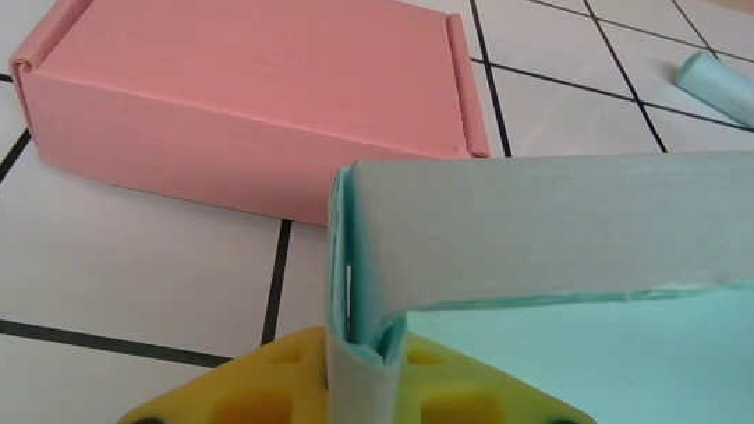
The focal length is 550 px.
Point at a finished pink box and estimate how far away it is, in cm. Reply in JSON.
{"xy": [186, 74], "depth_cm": 18.1}
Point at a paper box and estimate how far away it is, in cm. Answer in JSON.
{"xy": [548, 230], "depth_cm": 6.6}
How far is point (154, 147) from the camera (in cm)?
18.3
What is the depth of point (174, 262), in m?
0.181
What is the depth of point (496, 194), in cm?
7.5
